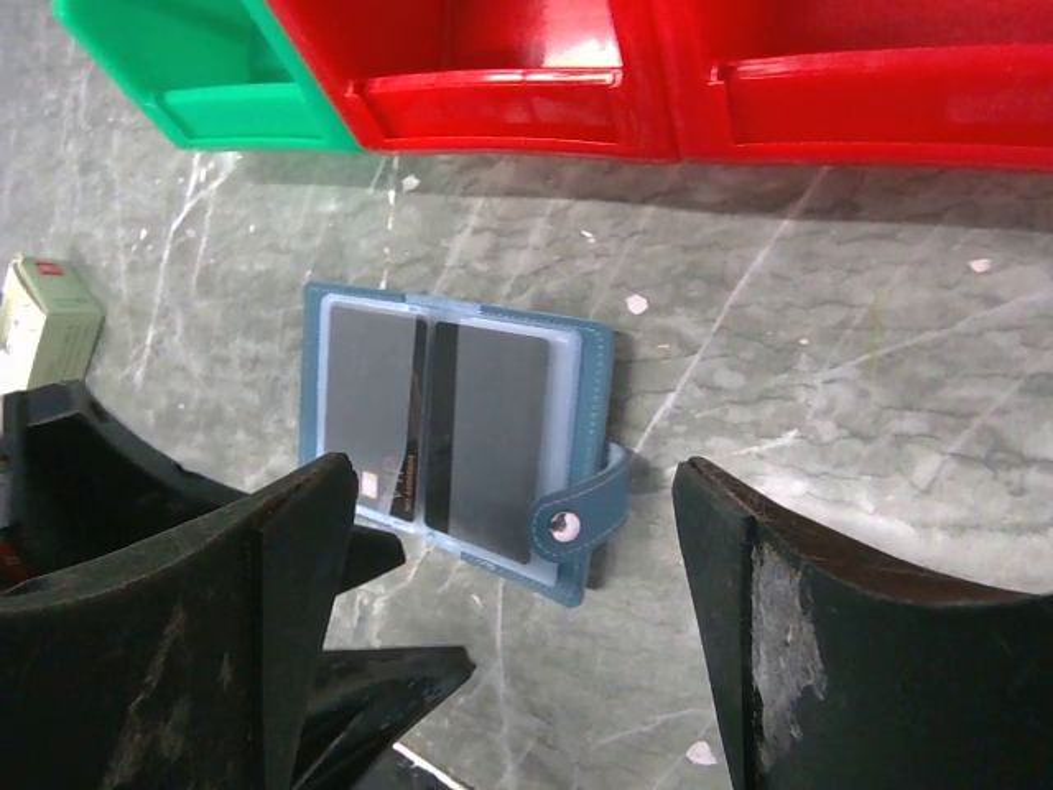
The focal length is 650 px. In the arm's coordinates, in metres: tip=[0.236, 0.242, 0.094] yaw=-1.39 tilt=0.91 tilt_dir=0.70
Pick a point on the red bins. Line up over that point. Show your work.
Red bins: at (494, 116)
Going straight down, the gripper lands at: (664, 415)
Gap right in the picture ≈ -0.041 m
Gap up in the picture ≈ 0.094 m
Picture right, in the arm's axes = (cos(yaw), sin(yaw)) = (cos(-1.39), sin(-1.39)) = (0.180, -0.984)
Picture up, in the arm's axes = (-sin(yaw), cos(yaw)) = (0.984, 0.180)
Move = gap right × picture right + gap up × picture up = -0.041 × (0.180, -0.984) + 0.094 × (0.984, 0.180) = (0.085, 0.057) m
Target = tip + move = (0.236, 0.242) + (0.085, 0.057) = (0.321, 0.299) m
Length of the move = √(0.085² + 0.057²) = 0.102 m
Lined up already (within 0.02 m)? 0.102 ≥ 0.02, so no
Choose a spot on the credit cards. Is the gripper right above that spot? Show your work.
Credit cards: at (494, 420)
Going straight down, the gripper lands at: (664, 415)
Gap right in the picture ≈ -0.062 m
Gap up in the picture ≈ -0.006 m
Picture right, in the arm's axes = (cos(yaw), sin(yaw)) = (cos(-1.39), sin(-1.39)) = (0.180, -0.984)
Picture up, in the arm's axes = (-sin(yaw), cos(yaw)) = (0.984, 0.180)
Move = gap right × picture right + gap up × picture up = -0.062 × (0.180, -0.984) + (-0.006) × (0.984, 0.180) = (-0.017, 0.060) m
Target = tip + move = (0.236, 0.242) + (-0.017, 0.060) = (0.219, 0.302) m
Length of the move = √((-0.017)² + 0.060²) = 0.062 m
Lined up (within 0.02 m)? 0.062 ≥ 0.02, so no
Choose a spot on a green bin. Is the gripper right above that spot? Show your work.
Green bin: at (247, 119)
Going straight down, the gripper lands at: (664, 415)
Gap right in the picture ≈ -0.161 m
Gap up in the picture ≈ 0.111 m
Picture right, in the arm's axes = (cos(yaw), sin(yaw)) = (cos(-1.39), sin(-1.39)) = (0.180, -0.984)
Picture up, in the arm's axes = (-sin(yaw), cos(yaw)) = (0.984, 0.180)
Move = gap right × picture right + gap up × picture up = -0.161 × (0.180, -0.984) + 0.111 × (0.984, 0.180) = (0.080, 0.178) m
Target = tip + move = (0.236, 0.242) + (0.080, 0.178) = (0.316, 0.420) m
Length of the move = √(0.080² + 0.178²) = 0.195 m
Lined up (within 0.02 m)? 0.195 ≥ 0.02, so no
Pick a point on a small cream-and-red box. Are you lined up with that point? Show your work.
Small cream-and-red box: at (41, 313)
Going straight down, the gripper lands at: (664, 415)
Gap right in the picture ≈ -0.373 m
Gap up in the picture ≈ 0.033 m
Picture right, in the arm's axes = (cos(yaw), sin(yaw)) = (cos(-1.39), sin(-1.39)) = (0.180, -0.984)
Picture up, in the arm's axes = (-sin(yaw), cos(yaw)) = (0.984, 0.180)
Move = gap right × picture right + gap up × picture up = -0.373 × (0.180, -0.984) + 0.033 × (0.984, 0.180) = (-0.035, 0.373) m
Target = tip + move = (0.236, 0.242) + (-0.035, 0.373) = (0.201, 0.615) m
Length of the move = √((-0.035)² + 0.373²) = 0.375 m
Lined up (within 0.02 m)? 0.375 ≥ 0.02, so no
